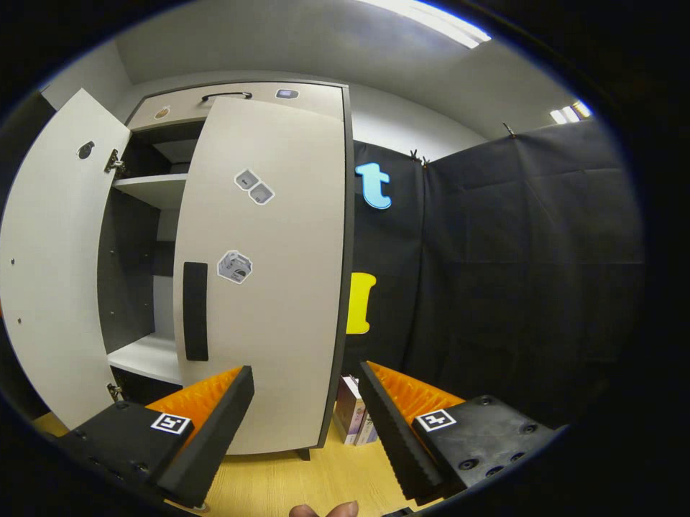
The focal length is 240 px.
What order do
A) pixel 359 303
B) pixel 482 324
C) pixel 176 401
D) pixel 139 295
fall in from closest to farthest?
pixel 176 401, pixel 139 295, pixel 482 324, pixel 359 303

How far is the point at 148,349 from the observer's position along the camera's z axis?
1.246 ft

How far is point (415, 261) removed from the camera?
1207 mm

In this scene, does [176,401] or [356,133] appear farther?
[356,133]

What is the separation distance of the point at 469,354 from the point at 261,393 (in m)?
0.90

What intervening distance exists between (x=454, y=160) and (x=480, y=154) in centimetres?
18.6

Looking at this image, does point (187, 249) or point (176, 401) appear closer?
point (176, 401)

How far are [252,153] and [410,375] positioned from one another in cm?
130.7

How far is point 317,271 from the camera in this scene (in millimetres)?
356

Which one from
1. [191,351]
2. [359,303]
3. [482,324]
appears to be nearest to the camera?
[191,351]

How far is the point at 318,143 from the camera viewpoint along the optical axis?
1.226 ft

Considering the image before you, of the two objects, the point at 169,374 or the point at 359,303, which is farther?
the point at 359,303

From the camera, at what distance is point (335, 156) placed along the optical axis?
383 millimetres

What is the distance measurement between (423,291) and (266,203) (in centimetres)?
103.9

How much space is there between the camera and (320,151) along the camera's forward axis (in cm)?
37.3

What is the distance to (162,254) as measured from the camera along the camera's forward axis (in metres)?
0.56

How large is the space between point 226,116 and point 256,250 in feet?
0.97

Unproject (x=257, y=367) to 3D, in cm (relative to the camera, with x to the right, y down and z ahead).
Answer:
(-13.2, 20.0, 31.1)

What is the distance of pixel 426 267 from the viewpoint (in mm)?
1182

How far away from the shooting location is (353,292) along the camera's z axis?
1050 millimetres

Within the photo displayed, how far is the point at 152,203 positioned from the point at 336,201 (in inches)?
20.80

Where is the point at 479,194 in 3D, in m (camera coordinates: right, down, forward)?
(0.658, -0.341, 0.927)

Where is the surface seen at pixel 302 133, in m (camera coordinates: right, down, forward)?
(-0.067, -0.263, 0.365)
